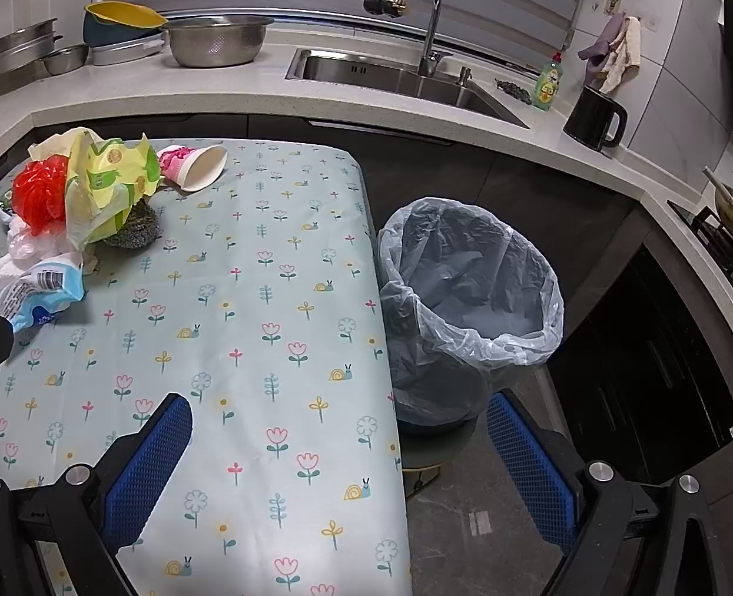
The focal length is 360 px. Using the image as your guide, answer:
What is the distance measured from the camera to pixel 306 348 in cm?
30.7

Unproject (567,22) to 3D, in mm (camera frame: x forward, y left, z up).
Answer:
(911, -775, 1017)

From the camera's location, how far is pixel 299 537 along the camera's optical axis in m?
0.202

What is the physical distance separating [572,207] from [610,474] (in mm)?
933

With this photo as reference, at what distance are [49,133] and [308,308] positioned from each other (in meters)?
0.729

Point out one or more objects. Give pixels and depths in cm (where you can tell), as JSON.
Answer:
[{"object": "clear plastic bag", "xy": [468, 288]}, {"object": "pink-patterned paper cup", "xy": [194, 167], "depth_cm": 41.0}]

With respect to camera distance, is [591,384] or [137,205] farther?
[591,384]

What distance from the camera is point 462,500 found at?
0.925 metres

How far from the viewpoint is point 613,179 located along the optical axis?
0.744m

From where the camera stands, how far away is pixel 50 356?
236mm

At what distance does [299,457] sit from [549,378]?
3.992ft

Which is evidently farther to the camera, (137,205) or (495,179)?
(495,179)

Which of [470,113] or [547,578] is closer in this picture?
[470,113]

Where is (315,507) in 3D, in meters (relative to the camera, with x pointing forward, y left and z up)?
(0.219, 0.033, -0.143)

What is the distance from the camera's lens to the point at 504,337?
1.171 ft

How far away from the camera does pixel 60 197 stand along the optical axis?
0.789ft

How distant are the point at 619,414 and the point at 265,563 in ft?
3.514

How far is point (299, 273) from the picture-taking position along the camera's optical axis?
36.4cm
